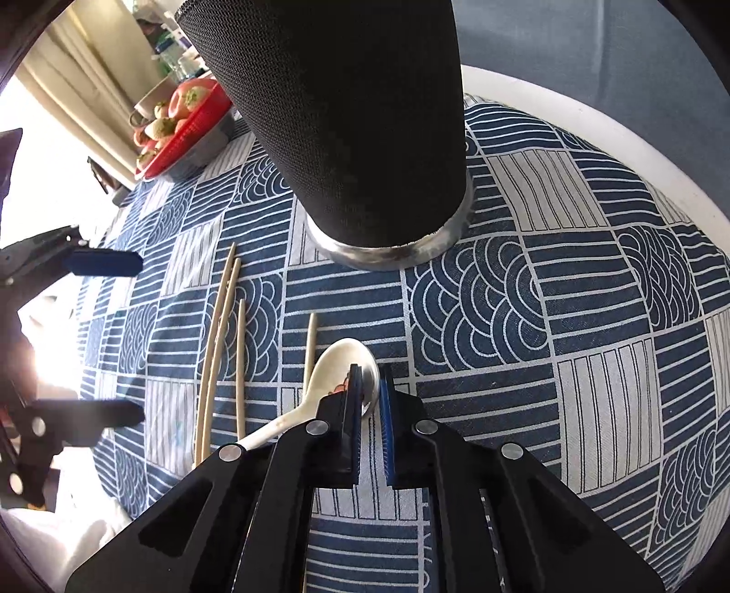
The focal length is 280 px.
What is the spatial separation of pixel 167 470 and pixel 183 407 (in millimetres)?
58

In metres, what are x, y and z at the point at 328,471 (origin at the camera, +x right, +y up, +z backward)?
(-0.010, -0.046, -0.067)

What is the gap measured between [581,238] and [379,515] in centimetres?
19.1

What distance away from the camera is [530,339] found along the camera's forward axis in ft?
0.399

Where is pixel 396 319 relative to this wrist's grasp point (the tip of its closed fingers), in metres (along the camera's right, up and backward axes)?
(0.016, 0.028, -0.016)

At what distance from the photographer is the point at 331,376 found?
0.136m

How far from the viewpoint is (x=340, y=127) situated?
84mm

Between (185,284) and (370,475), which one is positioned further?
(185,284)

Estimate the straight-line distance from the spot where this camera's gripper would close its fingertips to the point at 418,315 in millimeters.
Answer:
42

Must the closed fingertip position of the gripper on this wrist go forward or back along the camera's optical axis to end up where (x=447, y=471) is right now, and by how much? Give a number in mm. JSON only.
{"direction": "back", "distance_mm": 68}

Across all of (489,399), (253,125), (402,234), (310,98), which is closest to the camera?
(310,98)

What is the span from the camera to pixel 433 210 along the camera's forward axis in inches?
5.25

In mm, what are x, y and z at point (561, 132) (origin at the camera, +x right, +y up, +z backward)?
(165, 142, -158)

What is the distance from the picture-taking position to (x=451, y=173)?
12.1 centimetres

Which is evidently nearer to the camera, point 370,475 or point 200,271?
point 370,475

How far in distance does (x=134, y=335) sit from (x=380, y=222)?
10.19 inches

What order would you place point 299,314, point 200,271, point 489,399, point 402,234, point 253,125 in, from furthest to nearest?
point 200,271 > point 299,314 > point 402,234 > point 489,399 > point 253,125

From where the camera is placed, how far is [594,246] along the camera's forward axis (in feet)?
0.412

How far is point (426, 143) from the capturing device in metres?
0.097

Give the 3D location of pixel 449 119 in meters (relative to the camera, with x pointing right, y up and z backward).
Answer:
(0.035, 0.076, -0.094)

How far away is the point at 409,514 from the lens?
0.346 ft

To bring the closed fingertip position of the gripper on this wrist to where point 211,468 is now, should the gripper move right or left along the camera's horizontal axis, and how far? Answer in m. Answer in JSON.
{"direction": "left", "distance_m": 0.042}

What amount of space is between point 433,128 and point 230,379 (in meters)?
0.175

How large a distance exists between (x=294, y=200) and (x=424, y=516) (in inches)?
8.78

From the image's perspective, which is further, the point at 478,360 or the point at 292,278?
the point at 292,278

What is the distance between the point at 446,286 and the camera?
144 millimetres

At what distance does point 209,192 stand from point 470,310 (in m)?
0.282
